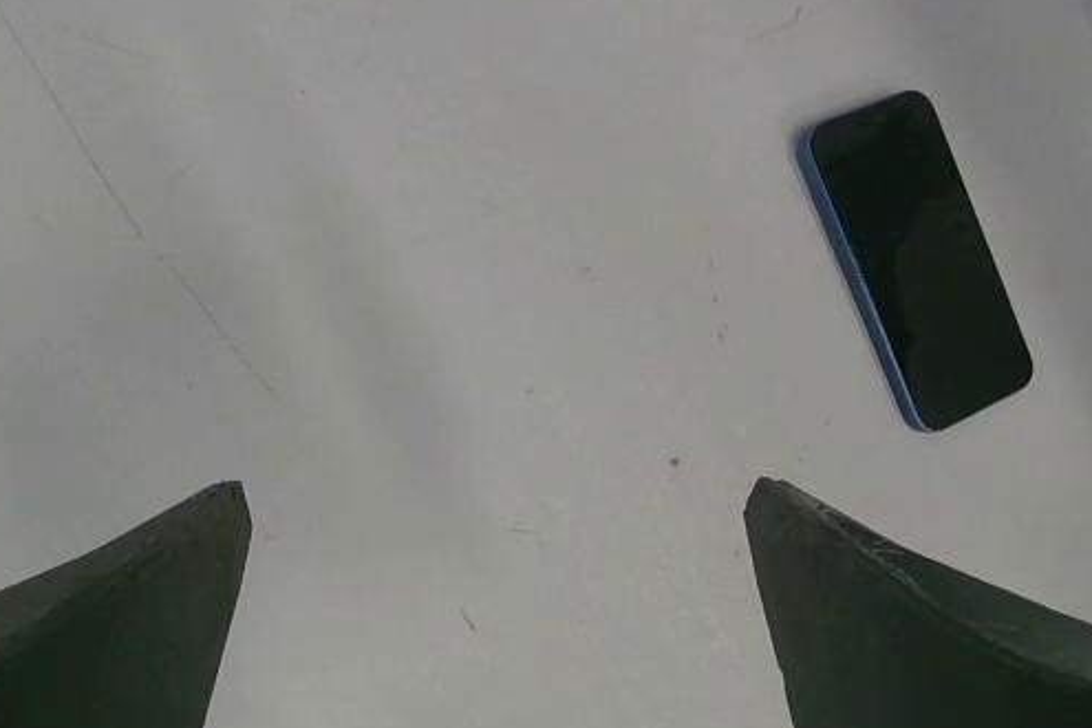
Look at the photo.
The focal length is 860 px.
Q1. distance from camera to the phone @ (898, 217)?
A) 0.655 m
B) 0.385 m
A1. B)

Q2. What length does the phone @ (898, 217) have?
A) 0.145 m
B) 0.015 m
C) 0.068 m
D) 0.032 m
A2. A)

